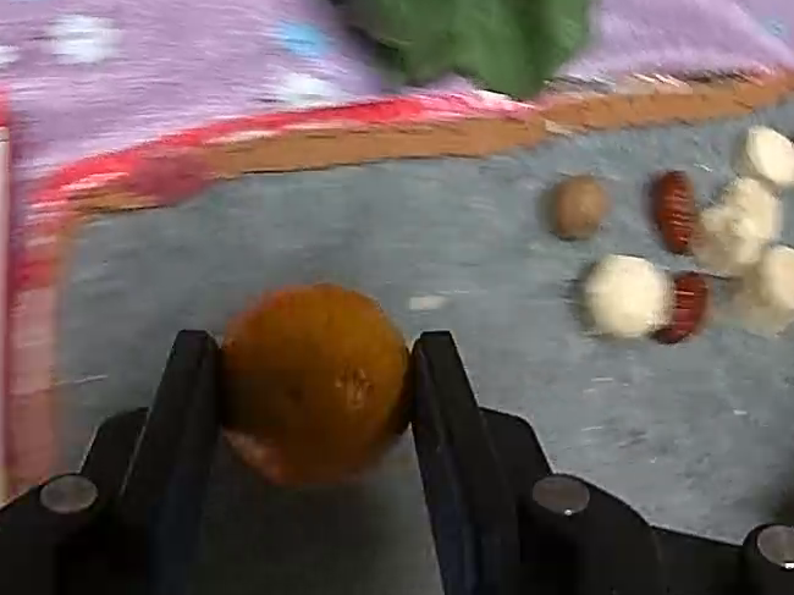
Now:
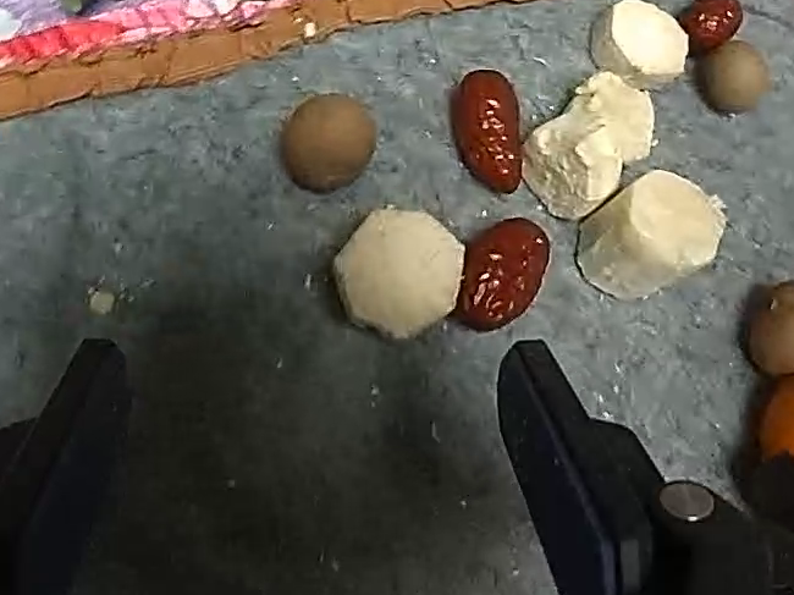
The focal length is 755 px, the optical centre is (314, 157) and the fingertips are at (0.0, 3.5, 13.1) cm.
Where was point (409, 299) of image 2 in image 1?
[631, 318]
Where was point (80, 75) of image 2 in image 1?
[401, 139]
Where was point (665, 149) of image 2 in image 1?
[783, 237]
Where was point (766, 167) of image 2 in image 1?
out of view
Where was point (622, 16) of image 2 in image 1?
[756, 139]
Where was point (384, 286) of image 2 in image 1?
[615, 309]
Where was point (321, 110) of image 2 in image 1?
[578, 186]
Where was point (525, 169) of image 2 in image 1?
[692, 240]
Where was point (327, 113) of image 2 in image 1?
[582, 189]
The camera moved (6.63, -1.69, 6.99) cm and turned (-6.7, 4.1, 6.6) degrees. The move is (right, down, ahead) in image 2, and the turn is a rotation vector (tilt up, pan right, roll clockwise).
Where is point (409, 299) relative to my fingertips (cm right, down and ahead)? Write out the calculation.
Same point in image 1: (631, 318)
Lens distortion: too large to triangulate
Estimated depth ≈ 15.0 cm
Right of the camera = (x - centre x) * depth / focal length = (409 - 314) * 15.0 / 755 = 1.9 cm
Down from the camera = (y - centre y) * depth / focal length = (299 - 157) * 15.0 / 755 = 2.8 cm
Offset = (right, down, depth) - fingertips = (1.9, 2.8, 15.0) - (0.0, 3.5, 13.1) = (1.9, -0.7, 1.9) cm
Between the fingers? no
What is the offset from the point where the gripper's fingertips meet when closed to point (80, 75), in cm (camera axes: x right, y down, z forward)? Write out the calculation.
Same point in image 1: (401, 139)
Lens distortion: small
With the camera's turn undone = (401, 139) rotated by (6.7, -4.1, -6.6) degrees = (340, 44)
Disparity in x = 340 - 80 = 260 px
Pixels from centre = 340 - 314 = 26 px
Depth = (focal length * move right - pixels from centre * move ahead) / disparity = (755 * 6.63 - 26 * 6.99) / 260 = (5005.65 - 181.74) / 260 = 4823.91 / 260 = 18.6 cm
Right of the camera ≈ -6.0 cm
Down from the camera ≈ -2.1 cm
Offset = (right, down, depth) - fingertips = (-6.0, -2.1, 18.6) - (0.0, 3.5, 13.1) = (-6.0, -5.6, 5.5) cm
Between the fingers? no
